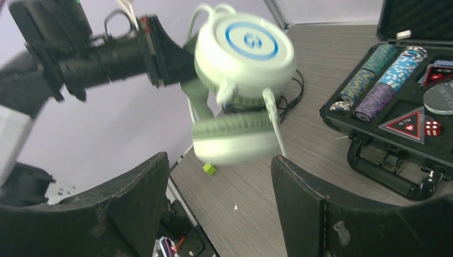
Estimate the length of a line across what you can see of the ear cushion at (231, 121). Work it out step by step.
Real size ≈ 2.1 cm
Opposite edges: (230, 114), (233, 135)
Size in the image = √((233 - 230)² + (135 - 114)²) = 21 px
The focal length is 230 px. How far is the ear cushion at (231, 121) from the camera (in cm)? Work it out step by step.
Depth = focal length · real size / size in the image = 230 · 2.1 / 21 = 23.0 cm
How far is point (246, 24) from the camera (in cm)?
22.3
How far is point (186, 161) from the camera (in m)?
0.801
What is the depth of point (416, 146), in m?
0.355
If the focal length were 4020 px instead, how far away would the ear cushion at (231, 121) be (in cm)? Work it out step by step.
Depth = focal length · real size / size in the image = 4020 · 2.1 / 21 = 402.0 cm
